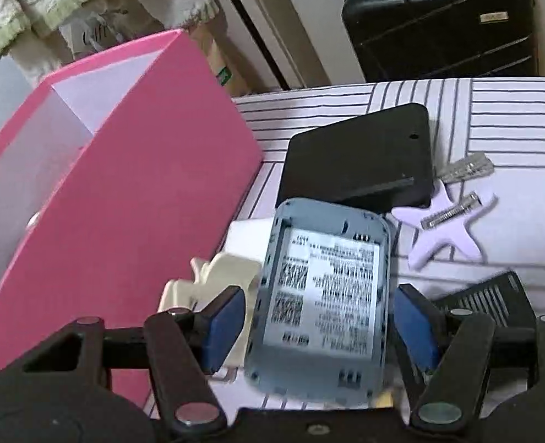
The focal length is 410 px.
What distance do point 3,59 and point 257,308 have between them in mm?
1600

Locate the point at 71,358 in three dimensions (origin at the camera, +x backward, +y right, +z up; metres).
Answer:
(-0.083, -0.047, -0.032)

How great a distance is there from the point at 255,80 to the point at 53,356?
1.395 m

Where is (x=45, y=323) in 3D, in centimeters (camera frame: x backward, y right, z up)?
(-16.0, -10.2, -4.6)

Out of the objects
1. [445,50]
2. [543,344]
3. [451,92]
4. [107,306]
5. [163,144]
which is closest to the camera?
[543,344]

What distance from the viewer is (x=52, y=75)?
317 mm

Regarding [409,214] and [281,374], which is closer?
[281,374]

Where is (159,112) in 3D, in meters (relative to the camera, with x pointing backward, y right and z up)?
(-0.207, -0.061, 0.057)

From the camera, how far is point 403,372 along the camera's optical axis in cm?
16.2

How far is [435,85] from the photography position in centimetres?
25.7

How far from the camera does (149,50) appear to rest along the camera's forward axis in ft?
0.791

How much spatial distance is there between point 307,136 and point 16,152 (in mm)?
265

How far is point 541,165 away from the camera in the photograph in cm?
18.7

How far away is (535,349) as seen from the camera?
0.238ft

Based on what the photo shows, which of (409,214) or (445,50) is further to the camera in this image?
(445,50)

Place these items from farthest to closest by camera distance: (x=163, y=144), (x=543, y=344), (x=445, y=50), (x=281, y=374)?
(x=445, y=50) → (x=163, y=144) → (x=281, y=374) → (x=543, y=344)

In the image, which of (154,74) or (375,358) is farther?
(154,74)

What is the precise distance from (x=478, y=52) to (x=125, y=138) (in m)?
0.671

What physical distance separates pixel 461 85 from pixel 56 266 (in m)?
0.263

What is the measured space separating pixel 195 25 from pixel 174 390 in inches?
48.97

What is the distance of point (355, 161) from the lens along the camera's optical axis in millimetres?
218

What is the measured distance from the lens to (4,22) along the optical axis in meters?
0.702

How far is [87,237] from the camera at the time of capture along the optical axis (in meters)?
0.178
